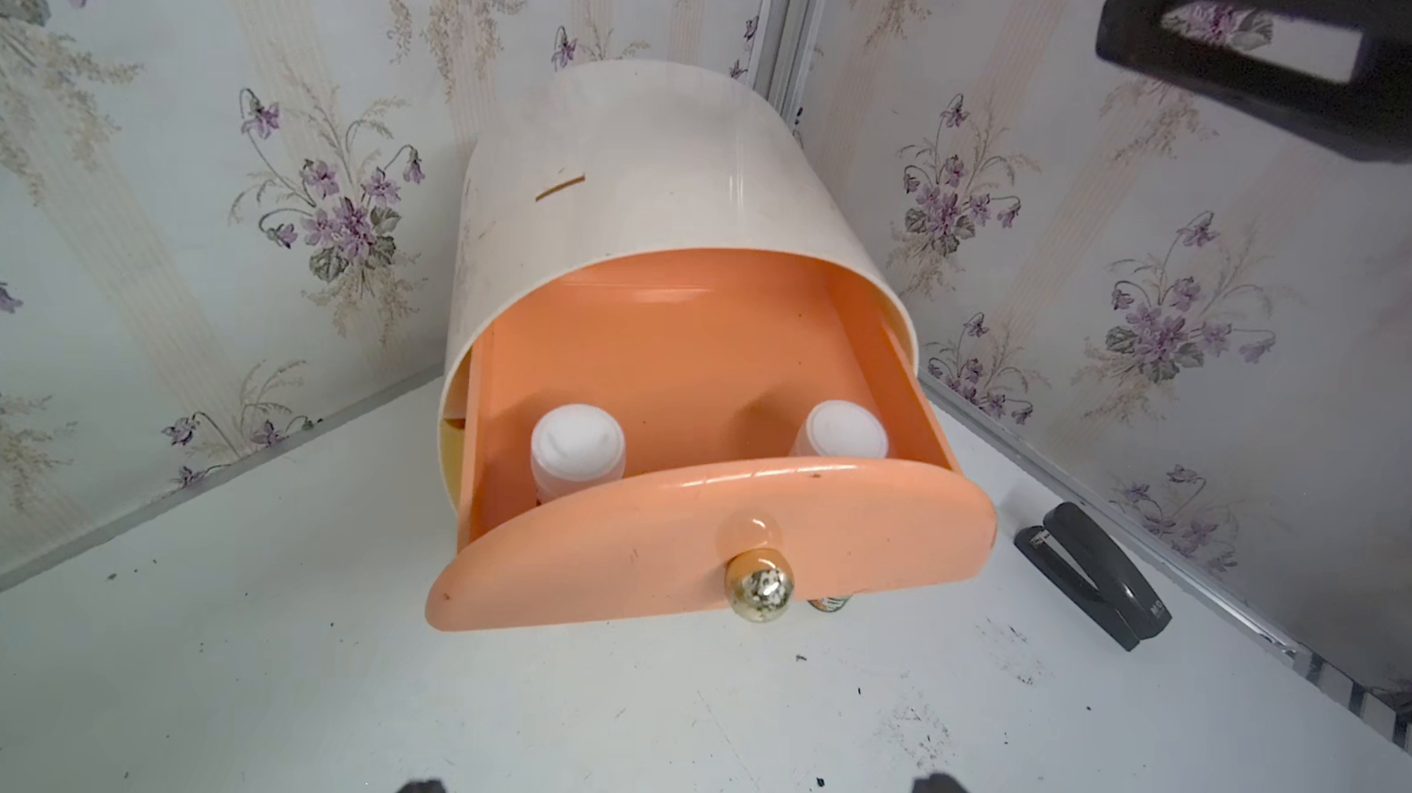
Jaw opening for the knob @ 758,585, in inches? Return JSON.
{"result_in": 0.8}
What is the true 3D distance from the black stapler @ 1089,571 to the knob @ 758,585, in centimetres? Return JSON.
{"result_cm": 37.6}
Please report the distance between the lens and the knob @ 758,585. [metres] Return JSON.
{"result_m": 0.192}
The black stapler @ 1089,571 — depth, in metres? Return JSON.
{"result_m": 0.445}
